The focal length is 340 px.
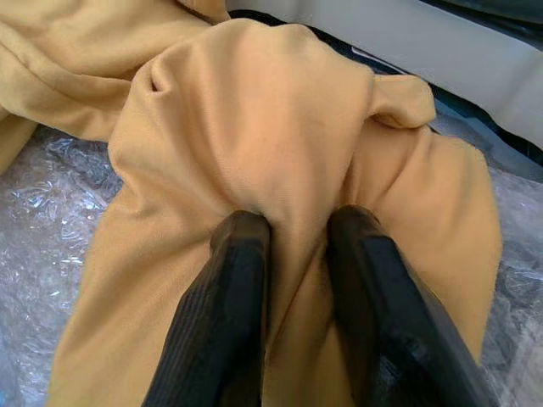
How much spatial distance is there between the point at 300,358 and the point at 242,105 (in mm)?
70

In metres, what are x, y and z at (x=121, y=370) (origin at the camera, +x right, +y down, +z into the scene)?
(-0.041, 0.047, 0.092)

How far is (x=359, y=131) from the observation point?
0.10 metres

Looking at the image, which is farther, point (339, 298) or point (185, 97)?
point (185, 97)

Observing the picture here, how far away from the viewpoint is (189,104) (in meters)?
0.10

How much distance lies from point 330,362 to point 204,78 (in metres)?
0.09

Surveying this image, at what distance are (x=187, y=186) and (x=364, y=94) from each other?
0.06 meters

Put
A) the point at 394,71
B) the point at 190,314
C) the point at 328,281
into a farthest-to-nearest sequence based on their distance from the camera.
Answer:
the point at 394,71, the point at 328,281, the point at 190,314

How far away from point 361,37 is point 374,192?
333 millimetres

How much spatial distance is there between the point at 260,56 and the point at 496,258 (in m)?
0.09

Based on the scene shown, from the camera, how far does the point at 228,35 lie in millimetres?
110

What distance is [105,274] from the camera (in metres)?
0.10

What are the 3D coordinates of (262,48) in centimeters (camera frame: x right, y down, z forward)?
(-0.3, -4.7, 10.7)

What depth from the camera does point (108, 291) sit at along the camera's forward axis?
9.8 centimetres

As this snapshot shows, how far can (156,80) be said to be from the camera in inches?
3.98

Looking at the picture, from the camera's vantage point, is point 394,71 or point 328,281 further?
point 394,71

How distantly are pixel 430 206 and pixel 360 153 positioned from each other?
2.6 cm

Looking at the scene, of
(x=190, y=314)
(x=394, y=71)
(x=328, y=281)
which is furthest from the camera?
(x=394, y=71)

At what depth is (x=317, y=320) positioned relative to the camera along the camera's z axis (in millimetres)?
83

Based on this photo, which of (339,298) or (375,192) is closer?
(339,298)

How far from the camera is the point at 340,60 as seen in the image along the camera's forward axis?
4.16 inches

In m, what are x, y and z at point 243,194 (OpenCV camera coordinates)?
(-0.008, -0.001, 0.091)

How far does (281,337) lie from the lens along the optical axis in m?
0.08
